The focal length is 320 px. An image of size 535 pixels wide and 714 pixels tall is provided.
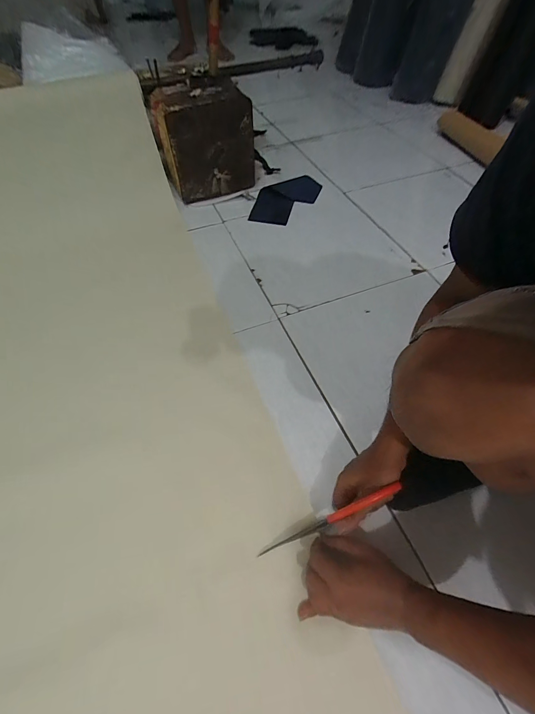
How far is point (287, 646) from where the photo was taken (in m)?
0.384

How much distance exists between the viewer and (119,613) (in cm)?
40.3

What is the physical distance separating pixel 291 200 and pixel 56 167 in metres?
0.659

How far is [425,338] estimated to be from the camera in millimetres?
222

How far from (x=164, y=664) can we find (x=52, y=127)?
3.629ft

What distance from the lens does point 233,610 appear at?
1.333ft

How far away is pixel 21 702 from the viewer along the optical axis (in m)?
0.364

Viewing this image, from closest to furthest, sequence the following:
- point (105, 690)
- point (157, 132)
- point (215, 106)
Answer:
point (105, 690) < point (215, 106) < point (157, 132)

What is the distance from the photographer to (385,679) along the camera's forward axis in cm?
36.8

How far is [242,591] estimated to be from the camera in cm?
41.7

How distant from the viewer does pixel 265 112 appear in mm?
1314

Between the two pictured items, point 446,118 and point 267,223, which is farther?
point 446,118

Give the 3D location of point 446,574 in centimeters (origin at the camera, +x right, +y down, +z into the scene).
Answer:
(25.1, 30.5, 43.9)

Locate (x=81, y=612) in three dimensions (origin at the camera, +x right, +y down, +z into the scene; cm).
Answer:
(-23.9, 32.8, 40.4)

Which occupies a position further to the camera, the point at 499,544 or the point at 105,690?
the point at 499,544

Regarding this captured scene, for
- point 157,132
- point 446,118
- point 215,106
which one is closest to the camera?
point 215,106

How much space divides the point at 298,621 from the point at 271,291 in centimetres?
60.4

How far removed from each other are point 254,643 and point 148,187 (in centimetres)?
101.5

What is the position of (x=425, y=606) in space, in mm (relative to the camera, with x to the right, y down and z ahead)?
(162, 254, 321)

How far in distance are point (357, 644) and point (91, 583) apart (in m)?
0.350

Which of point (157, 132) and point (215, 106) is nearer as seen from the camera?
point (215, 106)

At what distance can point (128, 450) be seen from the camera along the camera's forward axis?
51.2cm

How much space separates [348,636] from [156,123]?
1.141m
